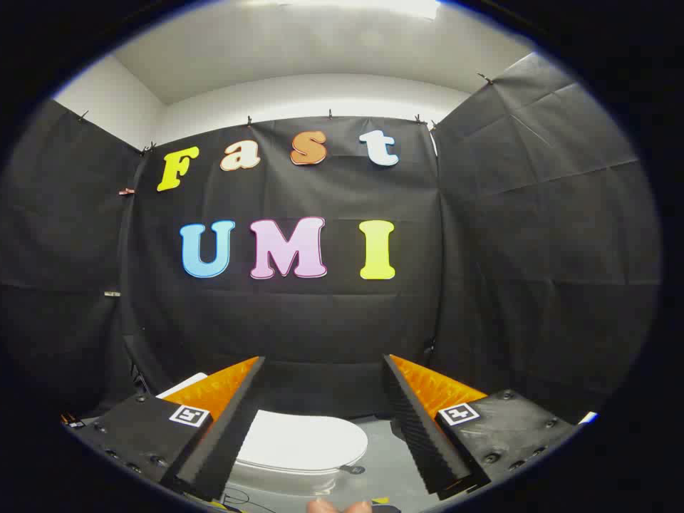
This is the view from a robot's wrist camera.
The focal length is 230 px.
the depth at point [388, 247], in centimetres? 107.3
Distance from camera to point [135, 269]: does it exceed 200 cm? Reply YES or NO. NO
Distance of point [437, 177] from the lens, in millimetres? 1111
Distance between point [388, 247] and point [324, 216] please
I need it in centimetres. 35.0
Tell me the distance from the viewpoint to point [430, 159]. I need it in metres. 1.131
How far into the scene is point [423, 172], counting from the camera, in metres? 1.119
